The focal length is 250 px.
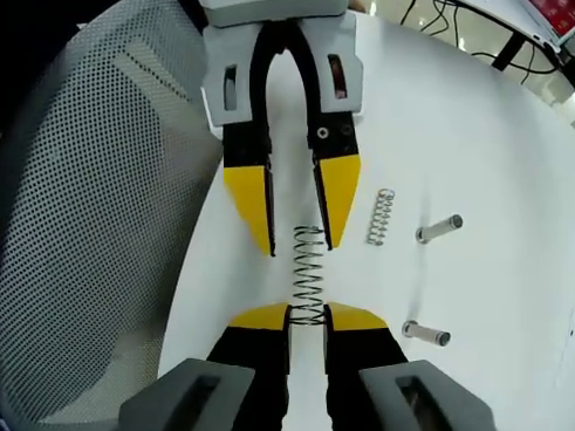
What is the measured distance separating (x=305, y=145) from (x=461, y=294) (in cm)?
21.9

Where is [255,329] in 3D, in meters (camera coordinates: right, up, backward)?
(-0.012, -0.044, -0.088)

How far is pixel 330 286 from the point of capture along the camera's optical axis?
19.9 cm

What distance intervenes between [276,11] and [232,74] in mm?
41

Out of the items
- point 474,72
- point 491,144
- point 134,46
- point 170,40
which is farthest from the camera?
point 474,72

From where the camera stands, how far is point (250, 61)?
0.108 metres

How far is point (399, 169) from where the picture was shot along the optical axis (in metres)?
0.229

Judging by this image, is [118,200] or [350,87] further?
[118,200]

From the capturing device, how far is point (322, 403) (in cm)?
16.8

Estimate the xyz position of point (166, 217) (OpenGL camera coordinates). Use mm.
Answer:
(-118, -3, -223)

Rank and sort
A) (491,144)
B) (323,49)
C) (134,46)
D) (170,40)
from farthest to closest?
(491,144) → (170,40) → (134,46) → (323,49)

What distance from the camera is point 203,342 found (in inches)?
7.32

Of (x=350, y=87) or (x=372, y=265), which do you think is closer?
(x=350, y=87)

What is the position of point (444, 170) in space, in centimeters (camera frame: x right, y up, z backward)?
(17.1, 4.7, -22.9)

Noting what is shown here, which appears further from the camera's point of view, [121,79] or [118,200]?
[118,200]

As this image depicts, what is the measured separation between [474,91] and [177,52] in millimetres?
409

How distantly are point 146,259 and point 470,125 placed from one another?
0.411 m

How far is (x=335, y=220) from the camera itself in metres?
0.122

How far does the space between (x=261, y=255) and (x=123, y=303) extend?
140 mm

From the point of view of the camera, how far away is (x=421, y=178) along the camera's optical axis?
0.227m

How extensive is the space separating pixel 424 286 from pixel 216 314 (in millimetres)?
186

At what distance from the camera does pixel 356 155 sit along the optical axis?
11.6 centimetres

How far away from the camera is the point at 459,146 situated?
0.238 metres
